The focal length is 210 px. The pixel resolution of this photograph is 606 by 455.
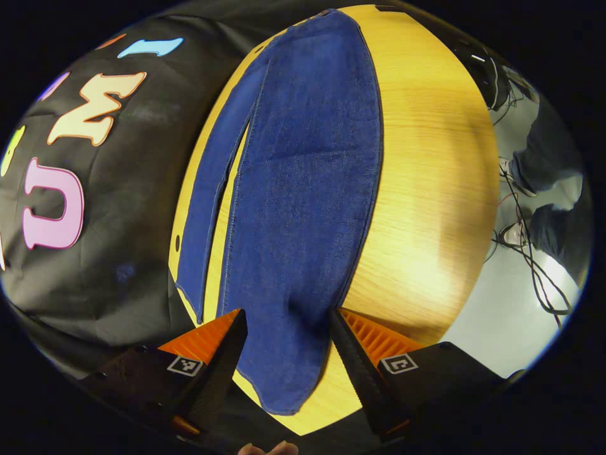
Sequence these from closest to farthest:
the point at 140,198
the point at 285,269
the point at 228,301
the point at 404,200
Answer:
the point at 404,200
the point at 285,269
the point at 228,301
the point at 140,198

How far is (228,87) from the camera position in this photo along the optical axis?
49.9 cm

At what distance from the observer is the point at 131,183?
0.428 meters

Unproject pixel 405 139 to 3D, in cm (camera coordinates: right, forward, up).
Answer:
(7.6, 12.2, 7.3)

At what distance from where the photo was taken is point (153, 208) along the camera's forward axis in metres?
0.512

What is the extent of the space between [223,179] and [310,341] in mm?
288

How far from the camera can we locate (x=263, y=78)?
280 millimetres

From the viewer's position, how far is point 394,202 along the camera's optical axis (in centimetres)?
12.7

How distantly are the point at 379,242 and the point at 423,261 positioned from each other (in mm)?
35

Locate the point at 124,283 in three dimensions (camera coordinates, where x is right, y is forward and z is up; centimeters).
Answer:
(-58.8, 45.0, -21.0)

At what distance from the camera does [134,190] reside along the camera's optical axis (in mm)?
440

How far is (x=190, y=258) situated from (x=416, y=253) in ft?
1.354

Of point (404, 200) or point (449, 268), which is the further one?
point (404, 200)

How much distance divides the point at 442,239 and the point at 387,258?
41mm

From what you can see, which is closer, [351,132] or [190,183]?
[351,132]

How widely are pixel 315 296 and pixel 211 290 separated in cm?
22.1

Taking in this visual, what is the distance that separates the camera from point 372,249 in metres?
0.133

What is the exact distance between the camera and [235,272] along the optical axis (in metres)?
0.245

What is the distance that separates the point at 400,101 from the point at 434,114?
0.110 ft

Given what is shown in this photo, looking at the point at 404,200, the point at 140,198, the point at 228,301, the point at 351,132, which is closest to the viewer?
the point at 404,200

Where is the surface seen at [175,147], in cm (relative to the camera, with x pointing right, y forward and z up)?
(-40.3, 50.9, 29.7)

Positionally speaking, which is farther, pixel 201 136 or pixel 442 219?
pixel 201 136

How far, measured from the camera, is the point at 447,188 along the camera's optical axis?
0.336 feet
